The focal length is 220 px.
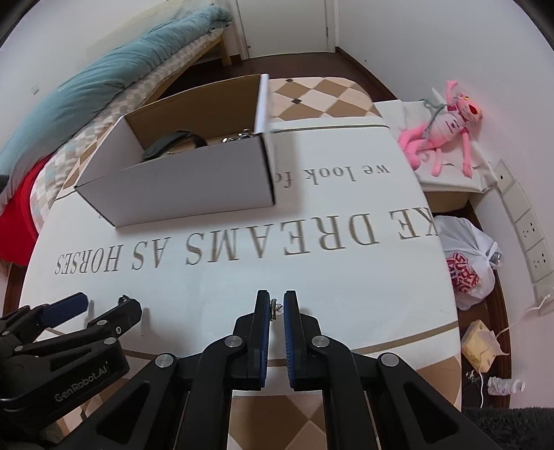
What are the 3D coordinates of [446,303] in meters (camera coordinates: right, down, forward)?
(0.126, 0.056, 0.123)

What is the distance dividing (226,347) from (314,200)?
139 mm

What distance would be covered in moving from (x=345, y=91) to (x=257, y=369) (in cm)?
36.1

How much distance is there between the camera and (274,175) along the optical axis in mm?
205

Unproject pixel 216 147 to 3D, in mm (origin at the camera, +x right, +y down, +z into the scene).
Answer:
(-37, -48, 130)

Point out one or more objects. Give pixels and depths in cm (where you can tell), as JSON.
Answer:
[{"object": "small metal earring", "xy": [276, 308]}, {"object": "white box", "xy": [190, 181], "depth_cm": 15.4}]

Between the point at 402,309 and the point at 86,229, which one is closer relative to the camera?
the point at 402,309

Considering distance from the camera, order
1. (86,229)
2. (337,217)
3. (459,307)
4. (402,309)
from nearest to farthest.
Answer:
1. (402,309)
2. (337,217)
3. (86,229)
4. (459,307)

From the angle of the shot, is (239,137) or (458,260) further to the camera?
(458,260)

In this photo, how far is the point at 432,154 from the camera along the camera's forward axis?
56.7cm

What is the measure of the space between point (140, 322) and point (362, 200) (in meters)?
0.209

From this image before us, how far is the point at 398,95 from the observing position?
3.098ft

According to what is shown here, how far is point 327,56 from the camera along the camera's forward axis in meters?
1.667

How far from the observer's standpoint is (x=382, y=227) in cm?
16.3

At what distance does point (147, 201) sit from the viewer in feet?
0.553

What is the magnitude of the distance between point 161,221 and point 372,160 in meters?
0.214

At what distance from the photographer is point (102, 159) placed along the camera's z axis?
17.6 centimetres

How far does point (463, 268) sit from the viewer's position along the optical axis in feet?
1.249
